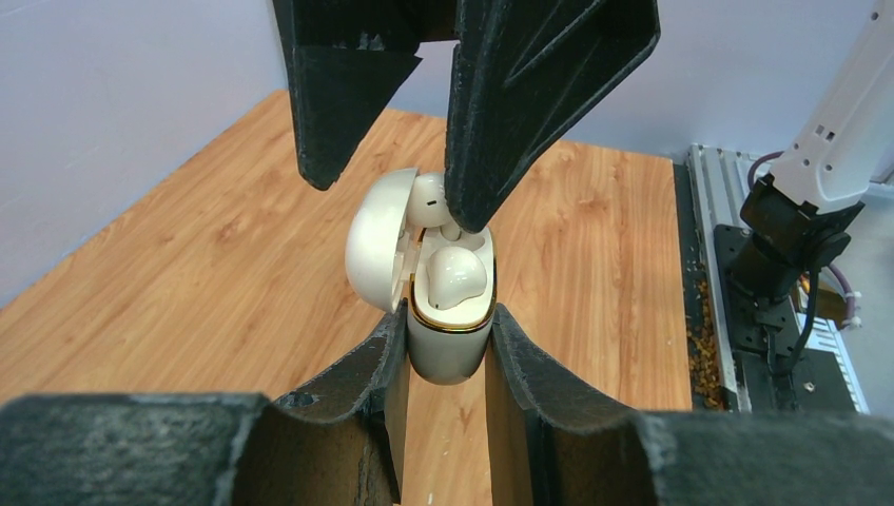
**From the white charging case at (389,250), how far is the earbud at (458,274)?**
~18 millimeters

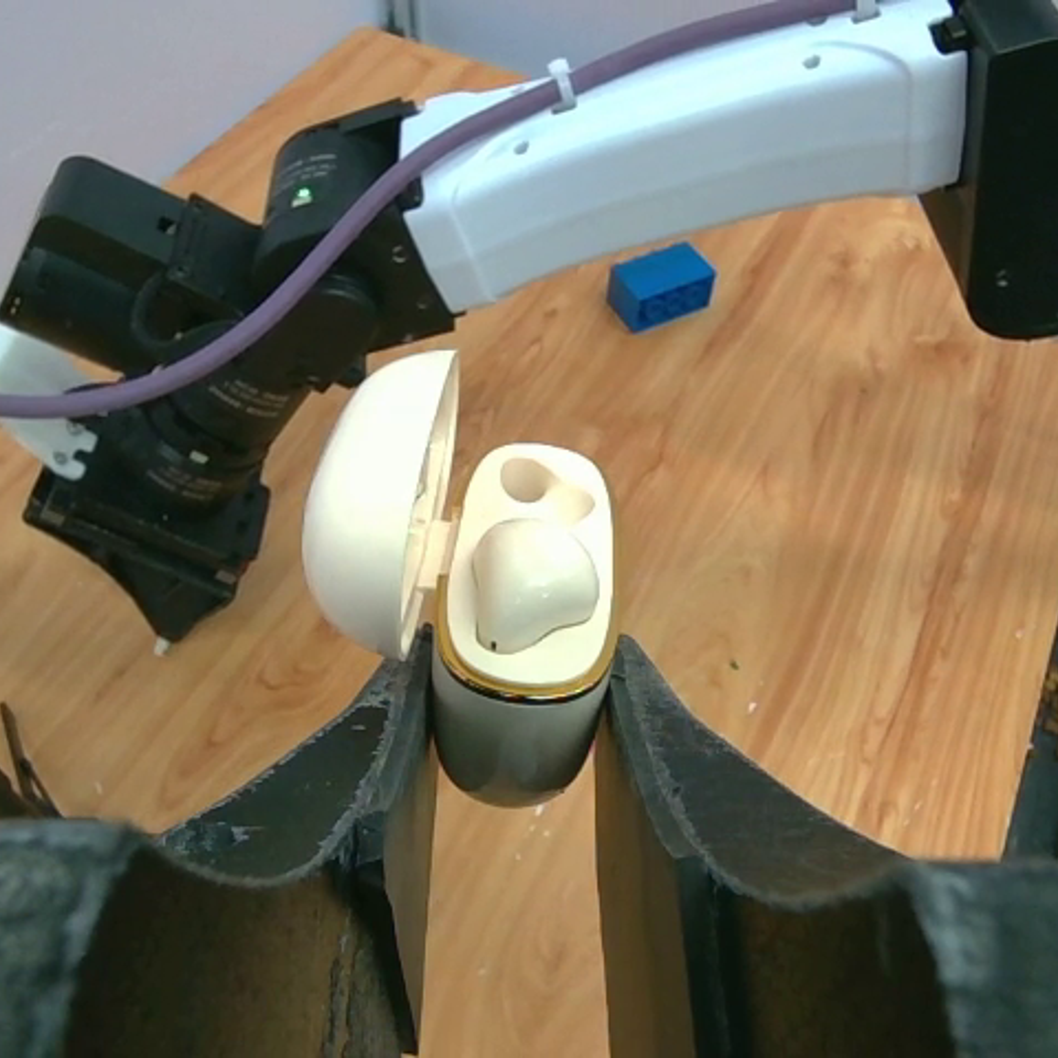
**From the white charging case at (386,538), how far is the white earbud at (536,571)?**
~18 millimeters

